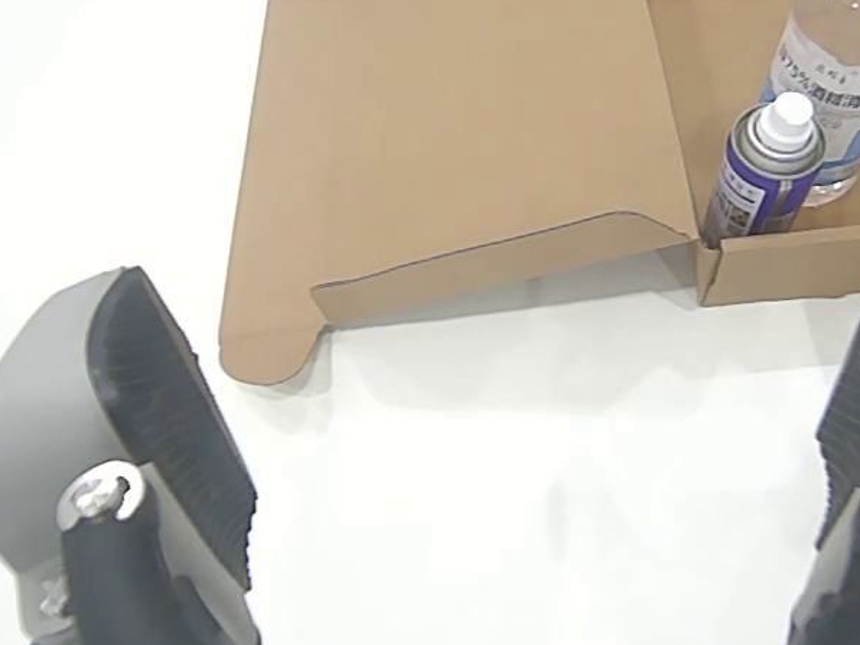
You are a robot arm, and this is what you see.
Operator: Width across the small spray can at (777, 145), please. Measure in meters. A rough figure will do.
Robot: 0.04
